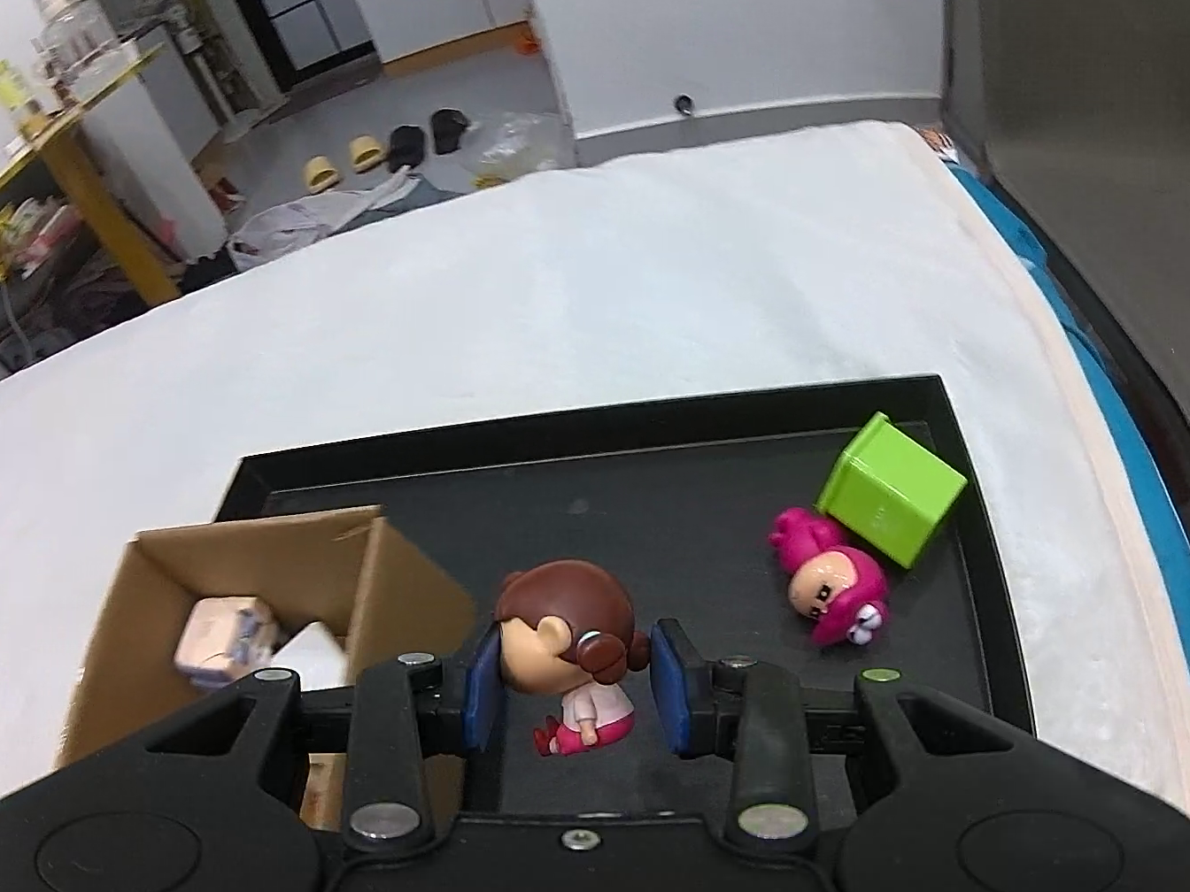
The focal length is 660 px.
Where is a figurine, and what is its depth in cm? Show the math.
Pixel: (573, 641)
Edge pixels: (545, 563), (603, 746)
Span in pixels = √((603 - 545)² + (746 - 563)²) = 192 px
Real span ≈ 3.9 cm
Depth = focal length · real span / span in pixels = 660 · 3.9 / 192 = 13.4 cm
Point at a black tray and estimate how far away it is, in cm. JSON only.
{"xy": [672, 493], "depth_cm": 31.6}
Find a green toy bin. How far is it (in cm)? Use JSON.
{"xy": [888, 489], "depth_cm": 24.0}
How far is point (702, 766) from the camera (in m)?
0.240
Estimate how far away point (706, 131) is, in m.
1.313
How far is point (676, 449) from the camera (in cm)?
33.0
